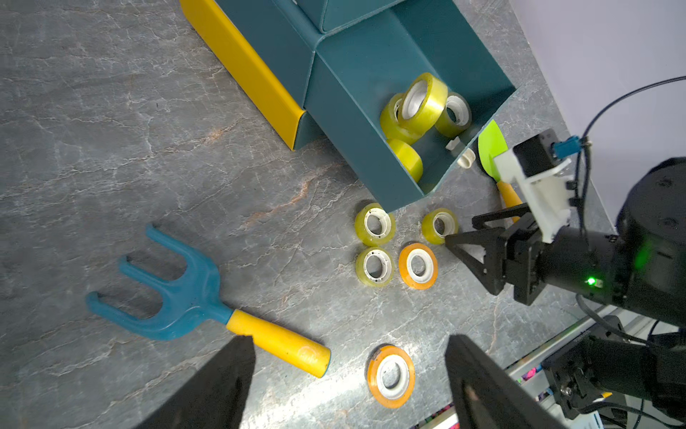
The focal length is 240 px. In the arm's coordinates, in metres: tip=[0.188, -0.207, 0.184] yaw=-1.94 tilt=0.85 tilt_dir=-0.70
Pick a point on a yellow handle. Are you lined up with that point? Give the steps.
Yellow handle: pixel (298, 350)
Where the gripper would land, going straight down: (288, 316)
Offset right in the picture ≈ 0.008 m
Offset up in the picture ≈ -0.027 m
Picture right, in the arm's axes = (cos(yaw), sin(yaw)) = (cos(-1.94), sin(-1.94)) = (-0.361, -0.933)
Picture up, in the arm's axes = (-sin(yaw), cos(yaw)) = (0.933, -0.361)
Move = offset right × picture right + offset up × picture up = 0.008 × (-0.361, -0.933) + (-0.027) × (0.933, -0.361) = (-0.028, 0.002) m
Target = tip + move = (0.188, -0.207) + (-0.028, 0.002) = (0.160, -0.205) m
Distance to move = √((-0.028)² + 0.002²) = 0.028 m
Lined up (within 0.02 m)? 0.028 ≥ 0.02, so no
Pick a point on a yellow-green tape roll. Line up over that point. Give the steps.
Yellow-green tape roll: pixel (425, 99)
Where the gripper would land, going straight down: (288, 316)
Offset right in the picture ≈ 0.088 m
Offset up in the picture ≈ 0.170 m
Picture right, in the arm's axes = (cos(yaw), sin(yaw)) = (cos(-1.94), sin(-1.94)) = (-0.361, -0.933)
Picture up, in the arm's axes = (-sin(yaw), cos(yaw)) = (0.933, -0.361)
Move = offset right × picture right + offset up × picture up = 0.088 × (-0.361, -0.933) + 0.170 × (0.933, -0.361) = (0.127, -0.143) m
Target = tip + move = (0.188, -0.207) + (0.127, -0.143) = (0.315, -0.350) m
Distance to move = √(0.127² + (-0.143)²) = 0.191 m
Lined up before the move (within 0.02 m)? 0.191 ≥ 0.02, so no
